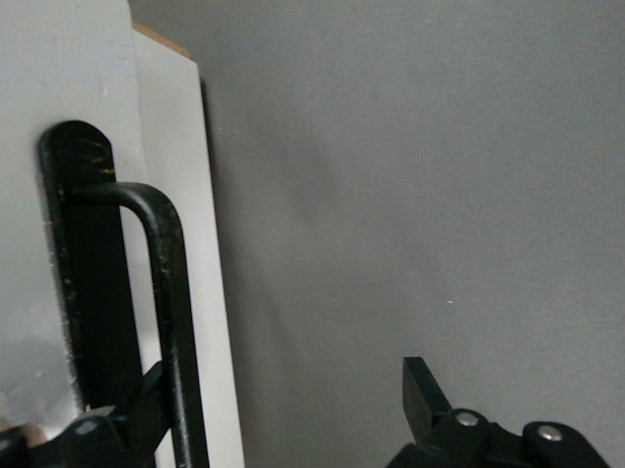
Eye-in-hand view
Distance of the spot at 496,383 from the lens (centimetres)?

27.2 centimetres

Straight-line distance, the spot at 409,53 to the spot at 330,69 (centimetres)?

5.2 centimetres

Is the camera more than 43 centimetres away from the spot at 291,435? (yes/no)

no

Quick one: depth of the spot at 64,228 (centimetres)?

13.5 centimetres

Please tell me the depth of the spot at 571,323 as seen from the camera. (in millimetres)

256 millimetres

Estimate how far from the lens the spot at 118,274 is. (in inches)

6.1 inches

